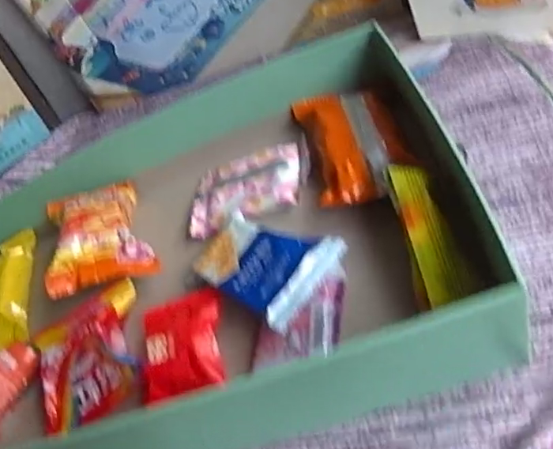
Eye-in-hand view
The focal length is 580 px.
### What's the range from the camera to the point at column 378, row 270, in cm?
The depth of the point at column 378, row 270 is 30.5 centimetres.

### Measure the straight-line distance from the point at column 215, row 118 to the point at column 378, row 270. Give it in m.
The Euclidean distance from the point at column 215, row 118 to the point at column 378, row 270 measures 0.175 metres.

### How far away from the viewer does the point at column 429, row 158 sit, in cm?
The camera sees the point at column 429, row 158 at a depth of 32.6 centimetres.

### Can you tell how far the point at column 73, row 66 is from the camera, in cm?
Seen from the camera, the point at column 73, row 66 lies at a depth of 52.9 centimetres.

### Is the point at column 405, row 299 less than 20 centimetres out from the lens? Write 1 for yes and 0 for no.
0

